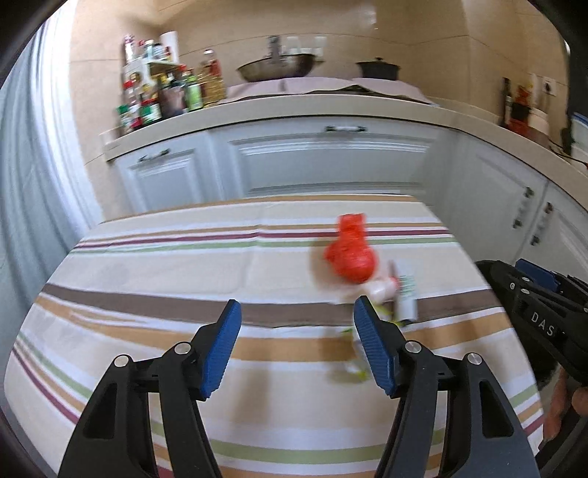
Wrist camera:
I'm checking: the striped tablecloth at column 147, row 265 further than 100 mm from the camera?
yes
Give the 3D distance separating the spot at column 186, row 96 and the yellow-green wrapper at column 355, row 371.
960 mm
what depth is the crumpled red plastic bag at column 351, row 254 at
216 mm
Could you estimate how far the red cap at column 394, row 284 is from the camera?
202 mm
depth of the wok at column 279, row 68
595 mm
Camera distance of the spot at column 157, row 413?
122 mm
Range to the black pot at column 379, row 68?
633 mm
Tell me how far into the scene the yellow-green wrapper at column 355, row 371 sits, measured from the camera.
147 mm
